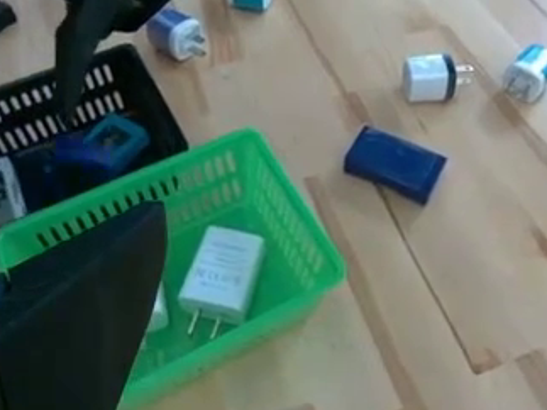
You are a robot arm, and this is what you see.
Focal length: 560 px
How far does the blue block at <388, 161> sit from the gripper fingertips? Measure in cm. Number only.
26.2
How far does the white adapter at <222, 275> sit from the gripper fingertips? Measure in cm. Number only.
21.4
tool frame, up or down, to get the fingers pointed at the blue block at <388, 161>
down
